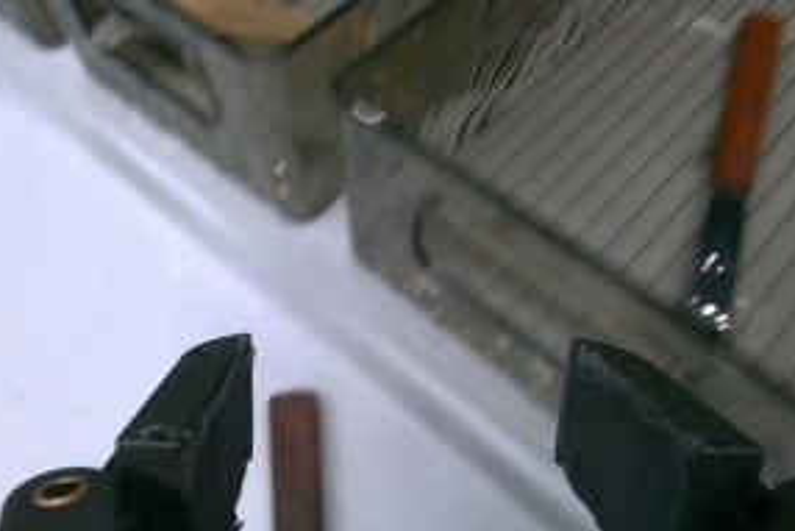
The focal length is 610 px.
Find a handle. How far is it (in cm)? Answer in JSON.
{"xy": [298, 529], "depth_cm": 17.8}
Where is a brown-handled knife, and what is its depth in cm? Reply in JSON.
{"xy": [732, 168], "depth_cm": 22.1}
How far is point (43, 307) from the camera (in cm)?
22.8
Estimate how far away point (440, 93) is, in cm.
20.7
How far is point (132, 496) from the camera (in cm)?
7.0
